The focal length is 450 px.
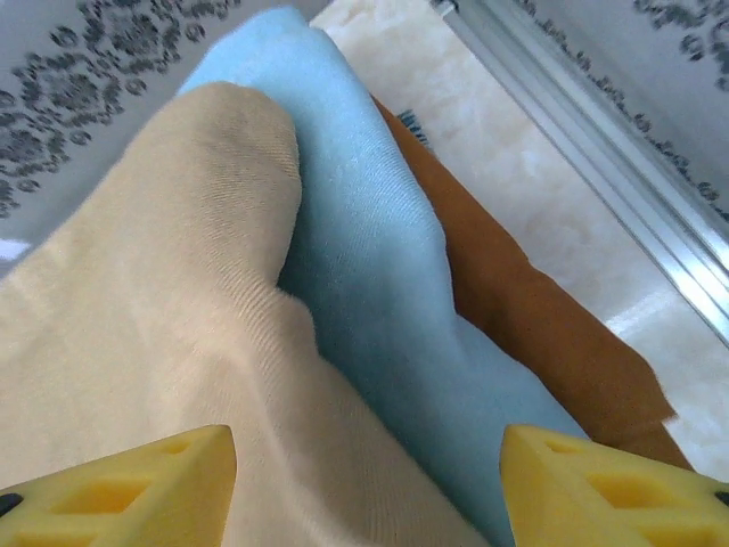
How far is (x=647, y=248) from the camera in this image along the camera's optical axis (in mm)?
252

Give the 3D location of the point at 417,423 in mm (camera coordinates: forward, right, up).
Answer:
(140, 17, -45)

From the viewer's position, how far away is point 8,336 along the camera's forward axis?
0.706 ft

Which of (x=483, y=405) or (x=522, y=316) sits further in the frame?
(x=522, y=316)

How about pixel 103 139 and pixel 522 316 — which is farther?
pixel 103 139

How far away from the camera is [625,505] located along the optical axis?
0.073 m

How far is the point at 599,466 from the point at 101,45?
35.2 cm

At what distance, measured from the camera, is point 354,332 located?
16.0 cm

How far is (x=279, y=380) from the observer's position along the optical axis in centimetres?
11.0

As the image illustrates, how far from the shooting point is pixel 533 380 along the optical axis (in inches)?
5.49

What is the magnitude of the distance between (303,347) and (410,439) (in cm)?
5.0

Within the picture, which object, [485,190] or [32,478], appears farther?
[485,190]

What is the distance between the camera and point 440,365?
0.139 meters

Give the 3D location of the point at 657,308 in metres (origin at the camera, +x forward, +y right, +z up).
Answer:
(0.247, 0.163, -0.017)

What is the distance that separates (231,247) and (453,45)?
0.246 metres

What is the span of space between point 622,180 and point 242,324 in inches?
9.60

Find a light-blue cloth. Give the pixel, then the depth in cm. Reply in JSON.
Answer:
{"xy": [376, 286], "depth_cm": 15.7}

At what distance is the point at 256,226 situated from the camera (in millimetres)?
138
